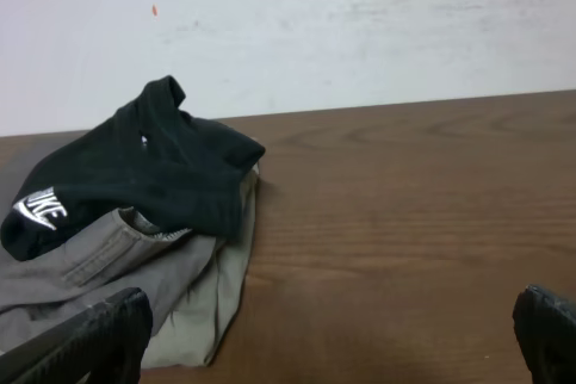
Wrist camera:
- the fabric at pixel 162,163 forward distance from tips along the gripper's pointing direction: 0.199 meters
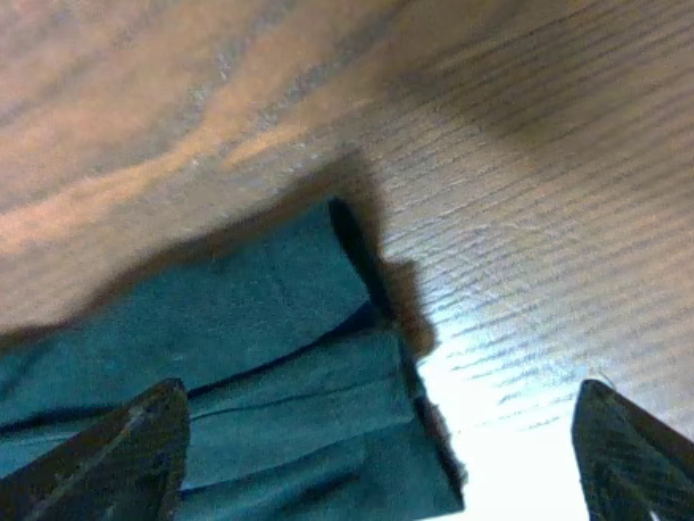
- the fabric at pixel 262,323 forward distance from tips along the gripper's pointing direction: 0.077 meters
